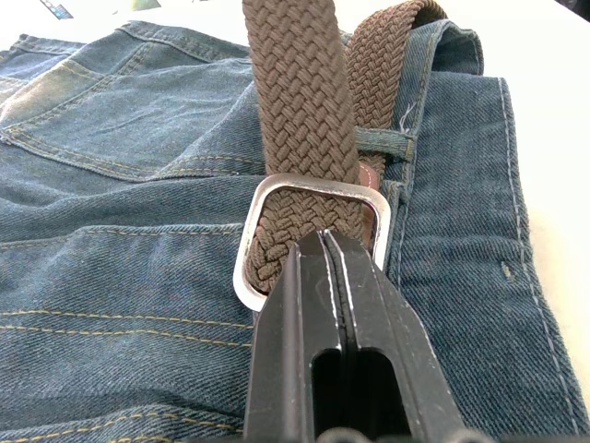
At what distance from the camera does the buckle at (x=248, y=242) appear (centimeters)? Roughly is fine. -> around 11 centimeters
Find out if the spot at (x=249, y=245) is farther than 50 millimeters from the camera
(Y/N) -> Y
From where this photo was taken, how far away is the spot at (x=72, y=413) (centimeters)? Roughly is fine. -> around 10 centimeters
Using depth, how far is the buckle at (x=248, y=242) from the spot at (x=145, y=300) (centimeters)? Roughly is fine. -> around 4 centimeters
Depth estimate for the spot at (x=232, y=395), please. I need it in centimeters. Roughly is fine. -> around 9 centimeters
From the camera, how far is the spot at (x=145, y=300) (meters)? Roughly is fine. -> around 0.12 meters
